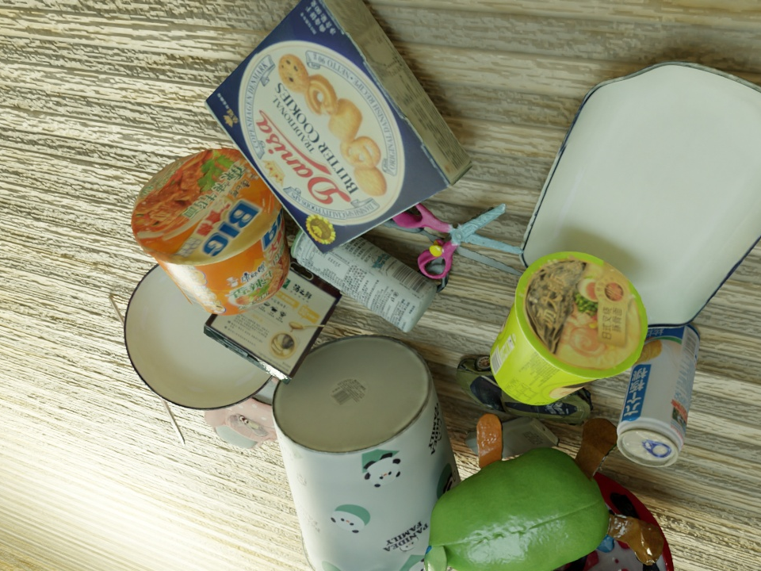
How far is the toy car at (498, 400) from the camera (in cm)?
80.7
